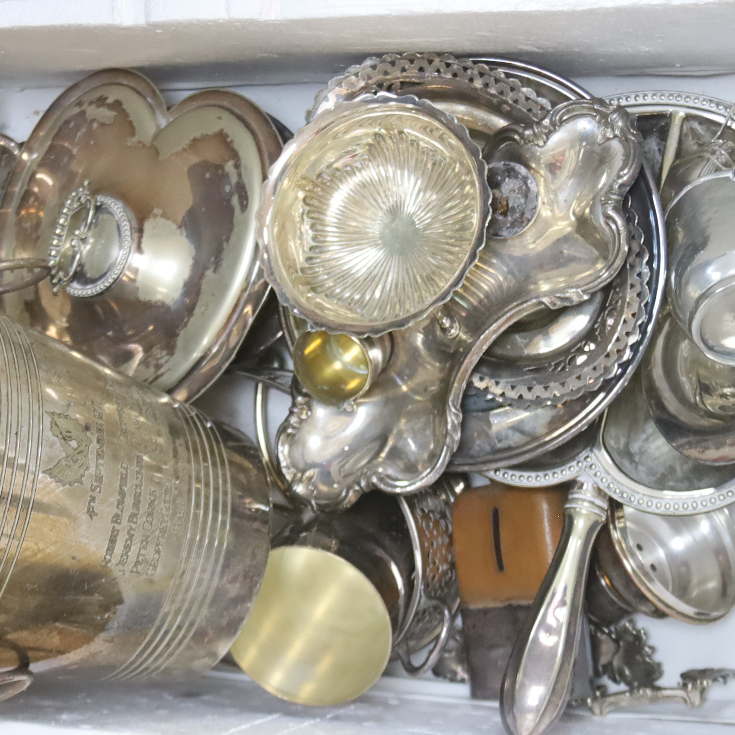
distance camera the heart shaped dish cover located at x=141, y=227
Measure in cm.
about 72.8 cm
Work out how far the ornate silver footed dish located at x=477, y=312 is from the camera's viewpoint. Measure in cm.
about 66.1 cm
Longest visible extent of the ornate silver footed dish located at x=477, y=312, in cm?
about 20.4 cm
